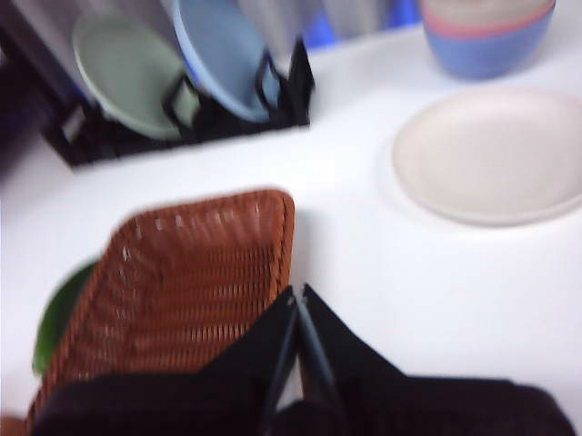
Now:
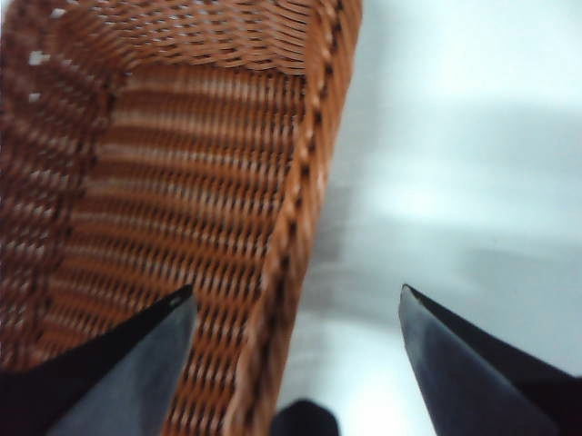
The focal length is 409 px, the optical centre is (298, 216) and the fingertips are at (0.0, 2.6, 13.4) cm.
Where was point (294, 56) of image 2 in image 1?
[266, 237]
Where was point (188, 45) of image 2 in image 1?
[209, 241]
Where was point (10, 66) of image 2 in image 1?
[114, 259]
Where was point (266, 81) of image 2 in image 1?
[253, 250]
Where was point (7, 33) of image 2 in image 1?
[115, 243]
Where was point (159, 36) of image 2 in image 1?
[193, 239]
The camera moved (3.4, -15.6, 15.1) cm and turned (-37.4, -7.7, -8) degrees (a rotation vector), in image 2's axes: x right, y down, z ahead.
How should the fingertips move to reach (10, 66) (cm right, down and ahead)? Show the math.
Match in image 1: (114, 259)
Lens distortion: small
Corrected for the turn = (114, 259) rotated by (37.4, 7.7, 8) degrees = (168, -56)
Disparity in x = 168 - 10 = 158 px
Pixels from centre = 168 - 298 = -130 px
Depth = (focal length * move right - pixels from centre * move ahead) / disparity = (409 * 3.4 - (-130) * 15.1) / 158 = (1390.6 - (-1963)) / 158 = 3353.6 / 158 = 21.2 cm
Right of the camera = (x - centre x) * depth / focal length = (10 - 298) * 21.2 / 409 = -14.9 cm
Down from the camera = (y - centre y) * depth / focal length = (66 - 216) * 21.2 / 409 = -7.8 cm
From the fingertips = (right, down, depth) - fingertips = (-14.9, -7.8, 21.2) - (0.0, 2.6, 13.4) = (-14.9, -10.4, 7.8) cm
Would the fingertips close on that exact spot? no
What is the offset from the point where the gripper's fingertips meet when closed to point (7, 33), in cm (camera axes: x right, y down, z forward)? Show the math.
Match in image 1: (115, 243)
Lens distortion: small
Corrected for the turn = (115, 243) rotated by (37.4, 7.7, 8) degrees = (167, -78)
Disparity in x = 167 - 7 = 160 px
Pixels from centre = 167 - 298 = -131 px
Depth = (focal length * move right - pixels from centre * move ahead) / disparity = (409 * 3.4 - (-131) * 15.1) / 160 = (1390.6 - (-1978.1)) / 160 = 3368.7 / 160 = 21.1 cm
Right of the camera = (x - centre x) * depth / focal length = (7 - 298) * 21.1 / 409 = -15.0 cm
Down from the camera = (y - centre y) * depth / focal length = (33 - 216) * 21.1 / 409 = -9.4 cm
From the fingertips = (right, down, depth) - fingertips = (-15.0, -9.4, 21.1) - (0.0, 2.6, 13.4) = (-15.0, -12.0, 7.7) cm
Would the fingertips close on that exact spot? no
